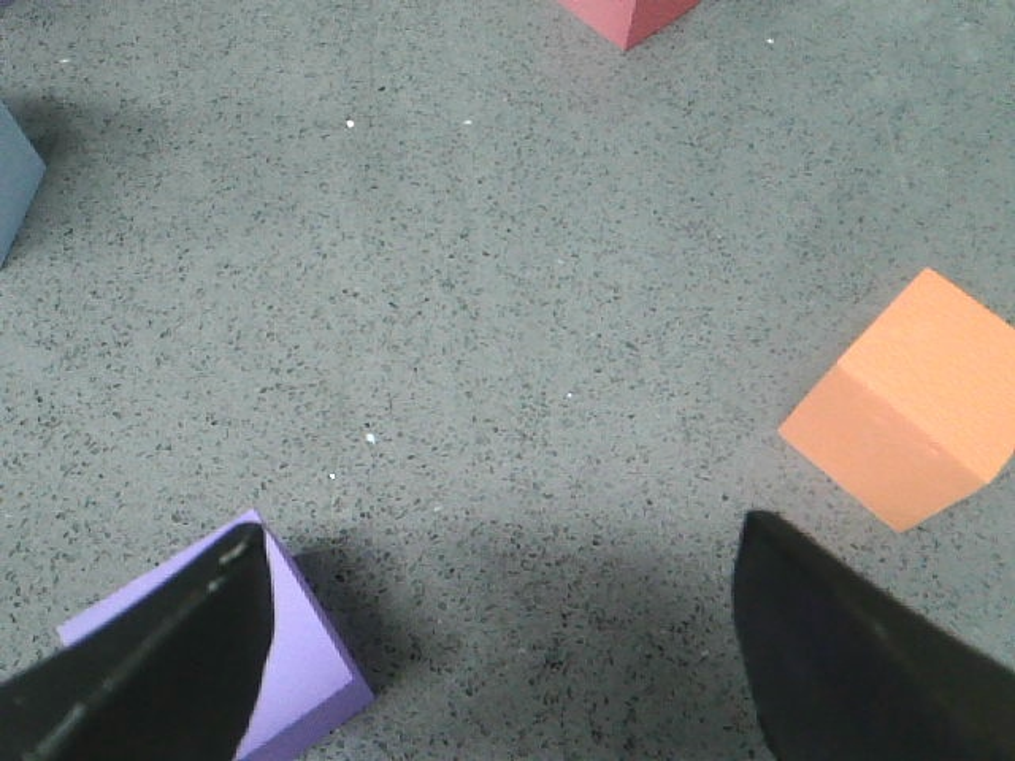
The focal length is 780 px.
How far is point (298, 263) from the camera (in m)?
0.350
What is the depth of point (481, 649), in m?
0.279
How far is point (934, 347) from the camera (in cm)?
27.3
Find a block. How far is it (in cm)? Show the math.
Position in the image: (907, 424)
Edges: (851, 492), (1003, 320)
Size in the image = sqrt((1003 - 851)^2 + (492 - 320)^2) = 230 px
Physical size ≈ 8.2 cm
Depth = focal length * physical size / size in the image = 780 * 8.2 / 230 = 27.8 cm
